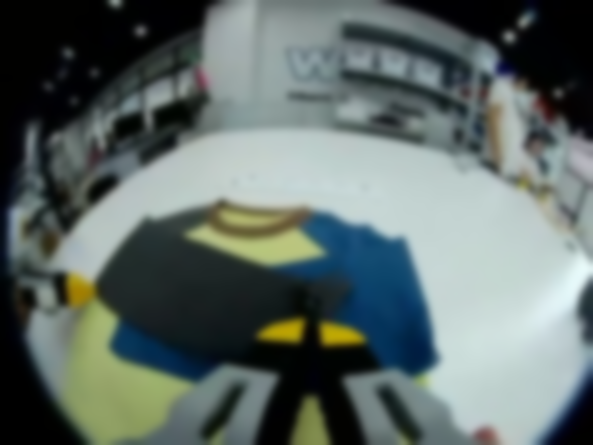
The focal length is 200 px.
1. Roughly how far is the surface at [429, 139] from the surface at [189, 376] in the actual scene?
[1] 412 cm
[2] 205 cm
2
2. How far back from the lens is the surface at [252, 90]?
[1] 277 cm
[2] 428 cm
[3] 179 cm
3
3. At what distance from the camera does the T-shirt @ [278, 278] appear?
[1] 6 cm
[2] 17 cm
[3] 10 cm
2
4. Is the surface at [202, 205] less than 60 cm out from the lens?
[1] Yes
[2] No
1
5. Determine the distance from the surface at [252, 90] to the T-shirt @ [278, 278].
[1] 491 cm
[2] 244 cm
2
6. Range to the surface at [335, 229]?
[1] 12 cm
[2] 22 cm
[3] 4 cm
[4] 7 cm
2
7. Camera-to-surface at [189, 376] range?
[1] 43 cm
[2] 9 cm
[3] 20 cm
2
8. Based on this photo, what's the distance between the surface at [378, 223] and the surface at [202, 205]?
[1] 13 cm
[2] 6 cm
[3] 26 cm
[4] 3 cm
3
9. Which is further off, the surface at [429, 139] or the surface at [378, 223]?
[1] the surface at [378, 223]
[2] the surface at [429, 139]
2
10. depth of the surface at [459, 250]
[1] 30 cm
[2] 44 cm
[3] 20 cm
3
